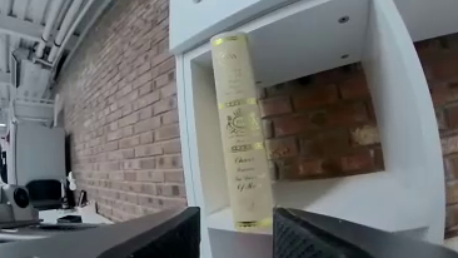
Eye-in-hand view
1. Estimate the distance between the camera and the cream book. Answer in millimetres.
198
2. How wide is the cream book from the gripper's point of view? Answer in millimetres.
43
